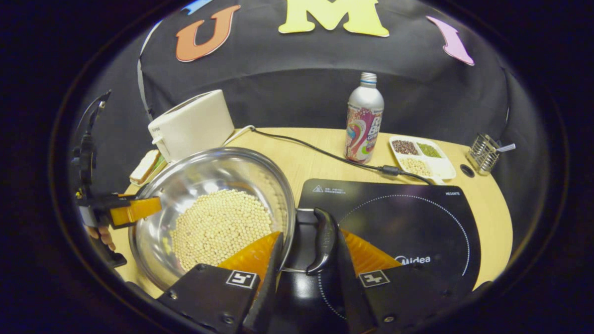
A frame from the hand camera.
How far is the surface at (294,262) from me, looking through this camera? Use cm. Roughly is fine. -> approx. 13 cm
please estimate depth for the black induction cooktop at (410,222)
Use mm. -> approx. 140 mm
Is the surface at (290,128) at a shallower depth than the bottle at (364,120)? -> nope
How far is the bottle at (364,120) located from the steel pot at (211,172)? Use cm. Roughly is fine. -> approx. 28 cm
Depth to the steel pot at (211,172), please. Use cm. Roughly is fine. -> approx. 25 cm
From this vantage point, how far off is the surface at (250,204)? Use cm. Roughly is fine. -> approx. 23 cm
